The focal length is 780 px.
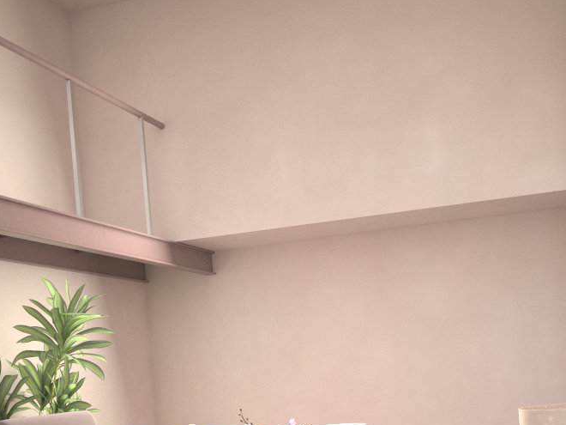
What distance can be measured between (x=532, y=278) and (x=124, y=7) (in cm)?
404

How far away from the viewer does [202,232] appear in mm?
6544

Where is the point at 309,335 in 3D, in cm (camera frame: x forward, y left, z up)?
(678, -22, -106)

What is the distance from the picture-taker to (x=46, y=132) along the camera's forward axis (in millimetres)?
6717

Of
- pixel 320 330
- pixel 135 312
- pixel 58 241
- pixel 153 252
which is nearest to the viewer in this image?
pixel 58 241

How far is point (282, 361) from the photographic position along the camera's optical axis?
683 cm

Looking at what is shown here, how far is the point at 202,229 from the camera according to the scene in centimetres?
655

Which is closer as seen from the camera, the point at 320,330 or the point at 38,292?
the point at 38,292

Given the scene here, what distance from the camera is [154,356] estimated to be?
7309 mm

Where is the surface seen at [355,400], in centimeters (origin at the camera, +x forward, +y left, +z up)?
(652, -61, -159)

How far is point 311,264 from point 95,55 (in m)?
2.50

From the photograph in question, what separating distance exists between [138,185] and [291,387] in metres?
2.13

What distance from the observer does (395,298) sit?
21.5 ft

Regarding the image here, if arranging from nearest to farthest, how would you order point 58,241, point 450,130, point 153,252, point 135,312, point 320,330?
1. point 58,241
2. point 450,130
3. point 153,252
4. point 320,330
5. point 135,312

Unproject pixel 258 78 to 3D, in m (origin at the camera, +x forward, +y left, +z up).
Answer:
(6.57, 0.18, 1.02)

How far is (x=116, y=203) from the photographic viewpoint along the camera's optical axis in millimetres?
6888

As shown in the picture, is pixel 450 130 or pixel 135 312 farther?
pixel 135 312

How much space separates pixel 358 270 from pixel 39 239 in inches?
106

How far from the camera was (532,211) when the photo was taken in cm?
624

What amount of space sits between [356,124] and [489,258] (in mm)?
1511

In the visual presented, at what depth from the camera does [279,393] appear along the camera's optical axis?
679cm

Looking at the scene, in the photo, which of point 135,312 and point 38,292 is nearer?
point 38,292

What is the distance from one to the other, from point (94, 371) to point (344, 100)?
2766 mm
